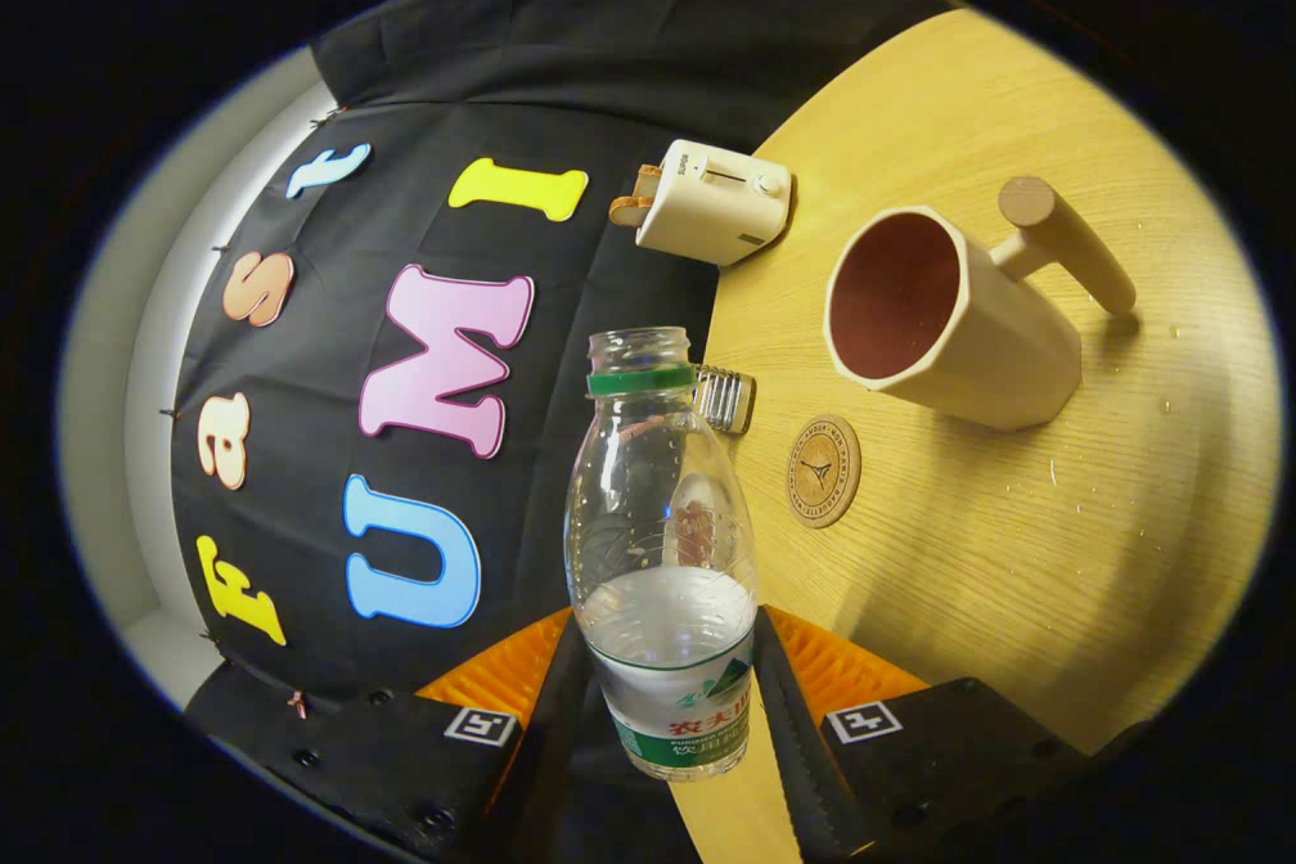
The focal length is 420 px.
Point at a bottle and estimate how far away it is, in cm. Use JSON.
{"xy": [657, 525], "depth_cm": 10.6}
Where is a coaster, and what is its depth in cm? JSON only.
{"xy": [823, 460], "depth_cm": 29.5}
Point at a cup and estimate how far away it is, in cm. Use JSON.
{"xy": [949, 336], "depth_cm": 9.8}
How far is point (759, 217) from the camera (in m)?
0.396
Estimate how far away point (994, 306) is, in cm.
9.3
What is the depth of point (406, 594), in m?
0.605
